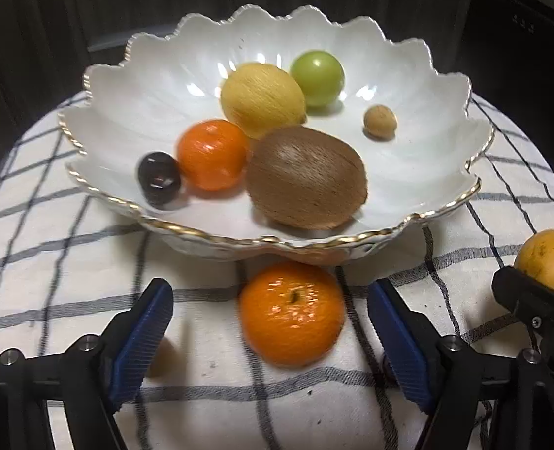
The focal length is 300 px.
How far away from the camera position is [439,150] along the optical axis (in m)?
0.185

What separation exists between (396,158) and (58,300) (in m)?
0.248

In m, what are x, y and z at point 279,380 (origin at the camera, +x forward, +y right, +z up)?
(0.132, 0.002, -0.074)

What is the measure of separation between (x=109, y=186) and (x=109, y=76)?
0.123 metres

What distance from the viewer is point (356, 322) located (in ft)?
0.493

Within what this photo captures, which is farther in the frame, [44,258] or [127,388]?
[44,258]

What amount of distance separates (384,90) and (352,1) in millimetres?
523

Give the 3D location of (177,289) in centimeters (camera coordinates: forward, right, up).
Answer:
(15.7, -5.4, -3.6)

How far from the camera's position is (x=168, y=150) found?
8.43 inches

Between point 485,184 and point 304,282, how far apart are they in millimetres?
198

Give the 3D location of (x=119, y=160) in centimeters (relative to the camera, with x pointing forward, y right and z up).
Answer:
(17.1, -10.0, 3.9)

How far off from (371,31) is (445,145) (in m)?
0.149

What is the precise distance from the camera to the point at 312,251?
10.9 centimetres

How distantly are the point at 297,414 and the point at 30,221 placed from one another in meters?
0.222

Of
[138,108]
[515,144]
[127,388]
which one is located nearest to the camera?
[127,388]

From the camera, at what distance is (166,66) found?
236 millimetres

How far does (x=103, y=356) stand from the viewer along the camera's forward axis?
7.0 centimetres

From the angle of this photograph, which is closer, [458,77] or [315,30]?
[458,77]

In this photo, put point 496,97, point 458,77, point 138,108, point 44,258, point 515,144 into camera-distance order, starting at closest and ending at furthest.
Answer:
point 44,258 → point 458,77 → point 138,108 → point 515,144 → point 496,97

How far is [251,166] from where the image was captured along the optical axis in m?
0.147

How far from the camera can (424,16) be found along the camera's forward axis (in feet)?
1.900

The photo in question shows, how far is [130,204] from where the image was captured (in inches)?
4.57

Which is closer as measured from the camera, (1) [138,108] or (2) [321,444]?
(2) [321,444]
